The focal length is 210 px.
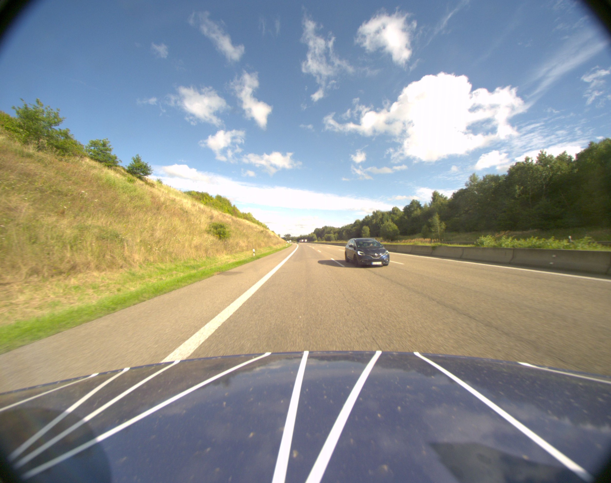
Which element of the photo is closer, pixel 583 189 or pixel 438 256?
pixel 438 256

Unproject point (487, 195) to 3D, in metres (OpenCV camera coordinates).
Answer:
(48.35, -12.81, 57.31)

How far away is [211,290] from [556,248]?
14631mm

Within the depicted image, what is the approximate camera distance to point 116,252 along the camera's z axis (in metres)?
9.75

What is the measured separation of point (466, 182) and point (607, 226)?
39221mm

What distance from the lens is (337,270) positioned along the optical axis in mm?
11966

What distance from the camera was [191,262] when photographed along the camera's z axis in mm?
15908

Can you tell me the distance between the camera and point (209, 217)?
3462cm

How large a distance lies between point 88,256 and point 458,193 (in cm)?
8231

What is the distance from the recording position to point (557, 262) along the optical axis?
9.07 m

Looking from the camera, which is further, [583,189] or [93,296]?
[583,189]

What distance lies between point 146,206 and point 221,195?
61.9 meters

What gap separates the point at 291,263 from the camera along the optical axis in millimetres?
16211

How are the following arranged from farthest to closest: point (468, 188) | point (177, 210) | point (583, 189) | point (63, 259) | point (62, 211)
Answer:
point (468, 188) → point (583, 189) → point (177, 210) → point (62, 211) → point (63, 259)

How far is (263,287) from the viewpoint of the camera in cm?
806

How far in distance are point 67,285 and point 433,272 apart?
14.7 metres

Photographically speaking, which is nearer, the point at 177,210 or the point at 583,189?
the point at 177,210

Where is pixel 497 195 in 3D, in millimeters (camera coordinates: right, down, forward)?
(50524, -12785, 56961)

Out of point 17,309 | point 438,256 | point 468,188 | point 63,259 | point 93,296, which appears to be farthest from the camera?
point 468,188

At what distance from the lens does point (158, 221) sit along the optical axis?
1945 cm

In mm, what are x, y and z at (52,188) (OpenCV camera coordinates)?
(-14564, -3189, 12301)

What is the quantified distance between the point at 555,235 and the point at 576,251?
3651cm

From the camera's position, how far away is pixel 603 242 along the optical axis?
77.5 feet
